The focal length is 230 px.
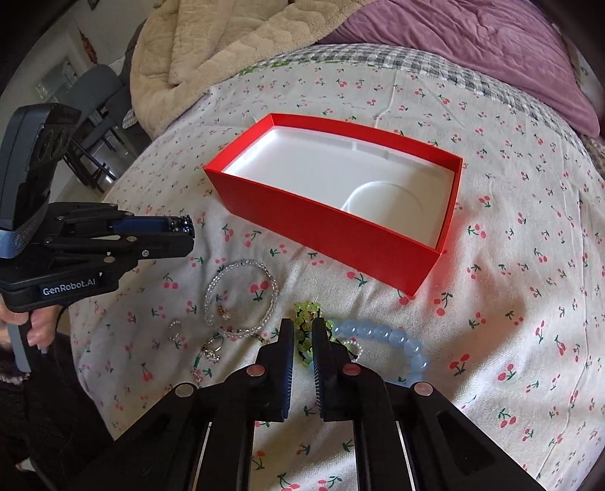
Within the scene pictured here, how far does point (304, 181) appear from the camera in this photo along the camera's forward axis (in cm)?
16.4

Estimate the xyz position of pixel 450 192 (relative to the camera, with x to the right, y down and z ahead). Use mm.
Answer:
(99, -50, 129)

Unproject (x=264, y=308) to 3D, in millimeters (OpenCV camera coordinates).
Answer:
(-28, 30, 162)

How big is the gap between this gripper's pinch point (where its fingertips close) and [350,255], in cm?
5.6

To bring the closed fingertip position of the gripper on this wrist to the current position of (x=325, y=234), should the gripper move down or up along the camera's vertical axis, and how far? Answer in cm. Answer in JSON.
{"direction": "up", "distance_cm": 5.6}

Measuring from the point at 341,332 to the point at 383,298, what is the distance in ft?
0.119

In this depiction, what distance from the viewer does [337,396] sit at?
68 mm

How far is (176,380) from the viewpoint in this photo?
147 millimetres

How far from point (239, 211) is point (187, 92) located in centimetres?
50.2

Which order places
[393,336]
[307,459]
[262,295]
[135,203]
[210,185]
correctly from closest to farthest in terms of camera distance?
1. [307,459]
2. [393,336]
3. [262,295]
4. [210,185]
5. [135,203]

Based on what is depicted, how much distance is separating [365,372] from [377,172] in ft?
0.451

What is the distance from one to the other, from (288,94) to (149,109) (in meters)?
0.517

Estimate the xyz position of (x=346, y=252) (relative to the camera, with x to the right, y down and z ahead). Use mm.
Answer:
(28, -9, 148)

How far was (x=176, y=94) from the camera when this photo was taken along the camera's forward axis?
0.426 m

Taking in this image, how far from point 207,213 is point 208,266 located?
0.053 m

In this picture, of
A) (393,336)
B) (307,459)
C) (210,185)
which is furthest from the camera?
(210,185)

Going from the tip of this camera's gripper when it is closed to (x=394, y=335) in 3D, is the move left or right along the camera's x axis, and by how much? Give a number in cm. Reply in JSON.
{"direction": "right", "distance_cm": 5.7}

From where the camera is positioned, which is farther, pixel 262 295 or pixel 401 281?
pixel 262 295

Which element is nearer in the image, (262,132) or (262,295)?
(262,295)

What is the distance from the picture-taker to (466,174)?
0.568 ft

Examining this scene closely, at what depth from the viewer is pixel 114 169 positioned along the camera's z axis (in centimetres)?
170.6

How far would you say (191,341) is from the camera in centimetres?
16.1

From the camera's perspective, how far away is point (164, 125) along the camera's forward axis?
0.460 meters

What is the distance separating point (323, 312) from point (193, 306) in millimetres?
107

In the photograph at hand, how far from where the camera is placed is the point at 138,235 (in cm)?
12.1

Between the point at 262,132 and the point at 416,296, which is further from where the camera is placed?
the point at 262,132

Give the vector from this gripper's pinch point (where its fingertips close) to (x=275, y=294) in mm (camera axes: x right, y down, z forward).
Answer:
(-22, -16, 36)
